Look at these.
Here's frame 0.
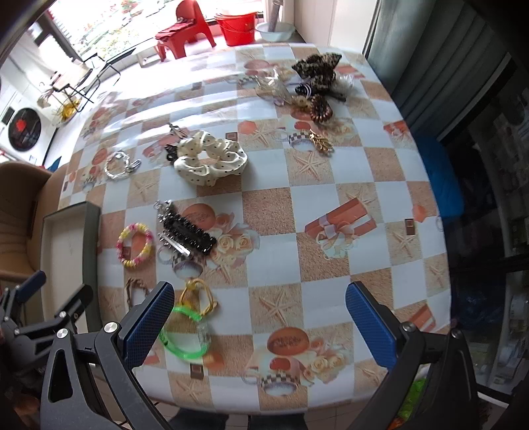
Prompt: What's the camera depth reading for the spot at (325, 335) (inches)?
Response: 8.9 inches.

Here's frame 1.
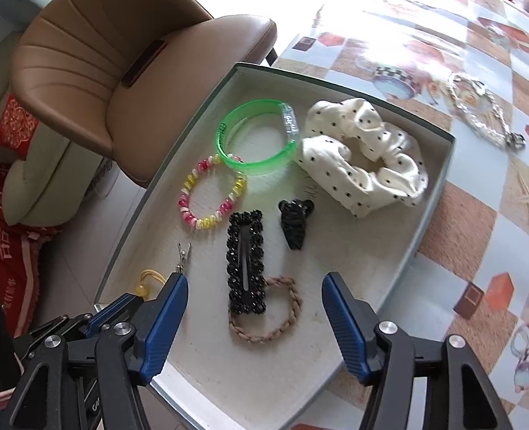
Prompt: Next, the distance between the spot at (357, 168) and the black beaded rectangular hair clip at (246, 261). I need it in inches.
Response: 4.1 inches.

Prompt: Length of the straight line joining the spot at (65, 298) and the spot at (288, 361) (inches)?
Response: 61.8 inches.

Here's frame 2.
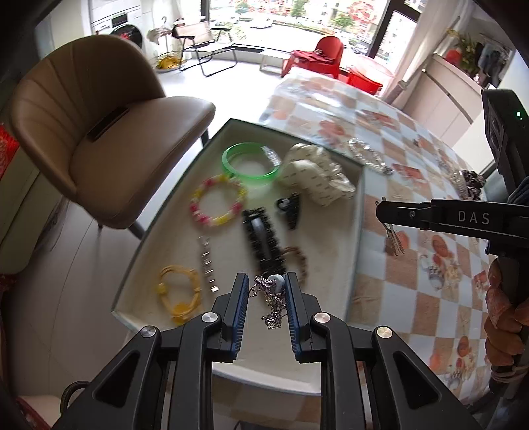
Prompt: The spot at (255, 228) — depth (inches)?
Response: 8.5 inches.

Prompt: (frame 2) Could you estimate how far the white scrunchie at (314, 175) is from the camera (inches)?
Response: 8.6 inches.

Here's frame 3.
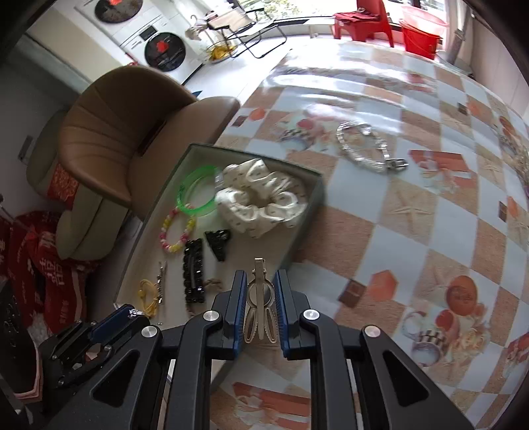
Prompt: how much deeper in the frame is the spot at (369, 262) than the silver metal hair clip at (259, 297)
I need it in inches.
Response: 2.2 inches.

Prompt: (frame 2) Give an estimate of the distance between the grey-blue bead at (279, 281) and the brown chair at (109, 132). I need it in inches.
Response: 26.5 inches.

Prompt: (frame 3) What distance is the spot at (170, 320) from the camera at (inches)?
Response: 9.4 inches.

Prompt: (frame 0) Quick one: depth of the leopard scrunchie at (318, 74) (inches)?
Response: 11.2 inches.

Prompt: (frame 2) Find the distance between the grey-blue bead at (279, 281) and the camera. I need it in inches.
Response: 4.9 inches.

